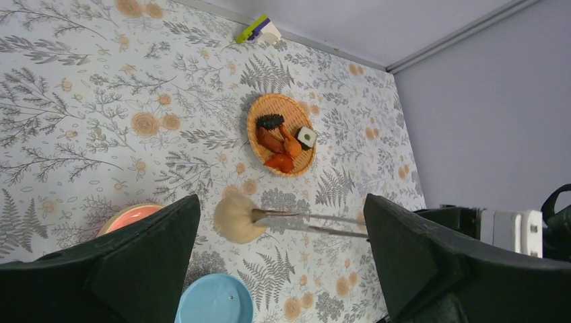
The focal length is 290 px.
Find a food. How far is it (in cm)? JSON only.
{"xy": [272, 144], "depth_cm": 56.3}
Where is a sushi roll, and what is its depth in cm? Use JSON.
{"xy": [306, 137], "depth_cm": 62.9}
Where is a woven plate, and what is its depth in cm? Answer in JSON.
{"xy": [274, 103], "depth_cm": 60.4}
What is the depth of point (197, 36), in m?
0.543
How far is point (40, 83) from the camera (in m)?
0.370
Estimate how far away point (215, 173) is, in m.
0.500
